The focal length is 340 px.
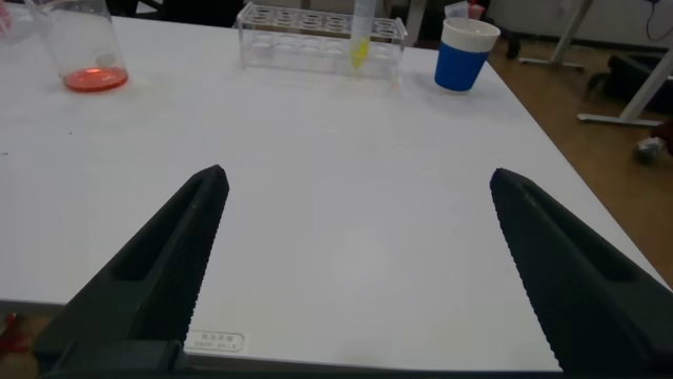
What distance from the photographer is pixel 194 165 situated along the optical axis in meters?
0.34

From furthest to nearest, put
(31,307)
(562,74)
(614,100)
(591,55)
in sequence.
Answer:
1. (591,55)
2. (562,74)
3. (614,100)
4. (31,307)

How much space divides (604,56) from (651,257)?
2611 mm

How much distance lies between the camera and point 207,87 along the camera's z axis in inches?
18.02

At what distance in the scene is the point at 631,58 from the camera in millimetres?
2303

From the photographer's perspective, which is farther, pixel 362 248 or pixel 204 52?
pixel 204 52

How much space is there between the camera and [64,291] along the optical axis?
0.755 ft

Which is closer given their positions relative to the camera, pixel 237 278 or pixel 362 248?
pixel 237 278

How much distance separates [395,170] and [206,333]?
23.7cm

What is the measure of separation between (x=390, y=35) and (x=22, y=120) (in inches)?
18.40

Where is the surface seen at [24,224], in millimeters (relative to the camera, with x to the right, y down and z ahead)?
(-245, 25, 267)

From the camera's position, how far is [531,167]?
1.278ft

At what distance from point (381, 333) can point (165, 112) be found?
0.35 metres

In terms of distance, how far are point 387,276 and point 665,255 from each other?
1.66 meters

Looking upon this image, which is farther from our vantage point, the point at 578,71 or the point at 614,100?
the point at 578,71

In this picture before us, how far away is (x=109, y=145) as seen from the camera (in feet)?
1.14

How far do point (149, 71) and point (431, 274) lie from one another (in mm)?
461

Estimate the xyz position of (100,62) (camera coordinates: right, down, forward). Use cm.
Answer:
(-27.8, -15.5, 40.2)

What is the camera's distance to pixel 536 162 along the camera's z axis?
39.8cm

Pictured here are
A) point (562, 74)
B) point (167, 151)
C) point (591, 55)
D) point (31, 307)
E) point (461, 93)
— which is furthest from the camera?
point (591, 55)

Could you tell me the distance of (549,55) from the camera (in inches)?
116.56

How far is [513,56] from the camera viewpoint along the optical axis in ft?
9.09

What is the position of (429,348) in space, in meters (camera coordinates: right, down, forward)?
(0.063, 0.104, 0.226)
